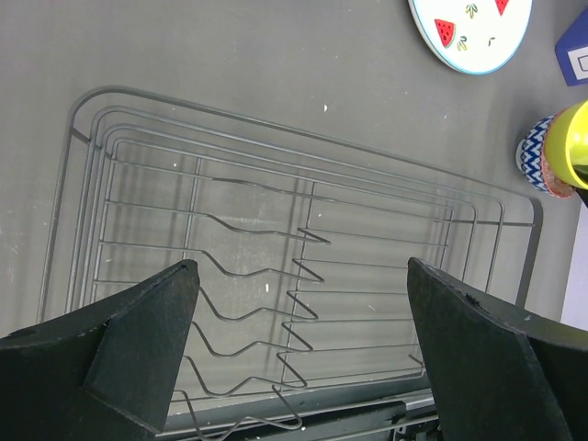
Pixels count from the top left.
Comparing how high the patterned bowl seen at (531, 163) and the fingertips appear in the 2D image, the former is higher.
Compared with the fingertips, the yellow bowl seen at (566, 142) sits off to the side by 30.9 centimeters right.
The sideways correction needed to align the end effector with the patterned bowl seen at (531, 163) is 29.7 centimeters right.
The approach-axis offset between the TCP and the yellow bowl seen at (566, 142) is 25.8 centimeters.
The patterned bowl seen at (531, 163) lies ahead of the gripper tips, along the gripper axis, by 27.5 centimeters.
